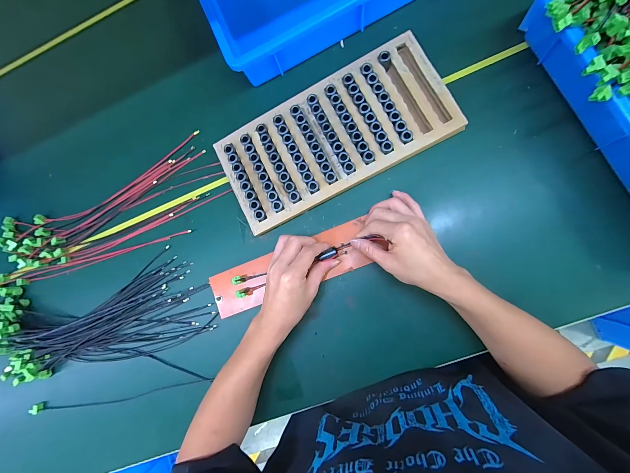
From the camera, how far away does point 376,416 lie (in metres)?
0.323

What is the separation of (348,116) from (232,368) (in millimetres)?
409

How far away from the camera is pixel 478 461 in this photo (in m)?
0.221

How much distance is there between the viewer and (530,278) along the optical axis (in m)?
0.392

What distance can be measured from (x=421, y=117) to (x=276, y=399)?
0.481 metres

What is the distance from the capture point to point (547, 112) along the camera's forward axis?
38.9 cm

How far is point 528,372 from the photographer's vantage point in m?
0.311

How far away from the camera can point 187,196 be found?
481 millimetres

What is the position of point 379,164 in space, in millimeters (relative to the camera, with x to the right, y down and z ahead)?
(98, -109, 408)

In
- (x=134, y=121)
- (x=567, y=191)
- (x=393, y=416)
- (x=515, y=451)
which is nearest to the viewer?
(x=515, y=451)

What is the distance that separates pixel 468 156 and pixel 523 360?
0.283m

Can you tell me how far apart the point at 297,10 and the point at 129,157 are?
403mm

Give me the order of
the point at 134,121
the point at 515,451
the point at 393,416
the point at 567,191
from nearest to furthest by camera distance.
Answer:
the point at 515,451 → the point at 393,416 → the point at 567,191 → the point at 134,121

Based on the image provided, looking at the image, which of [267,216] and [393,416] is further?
[267,216]

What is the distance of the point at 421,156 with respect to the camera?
419mm

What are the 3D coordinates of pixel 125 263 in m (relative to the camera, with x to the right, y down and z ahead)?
(-0.344, 0.049, 0.489)

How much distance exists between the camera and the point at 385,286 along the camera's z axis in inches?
16.40

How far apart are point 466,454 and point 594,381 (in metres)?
0.176

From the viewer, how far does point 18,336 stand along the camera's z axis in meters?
0.478

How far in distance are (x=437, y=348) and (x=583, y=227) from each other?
26.4cm

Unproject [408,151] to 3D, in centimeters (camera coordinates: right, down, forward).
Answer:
(14.1, -12.7, 40.4)

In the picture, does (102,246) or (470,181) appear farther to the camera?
(102,246)

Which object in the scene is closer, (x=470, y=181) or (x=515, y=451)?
(x=515, y=451)
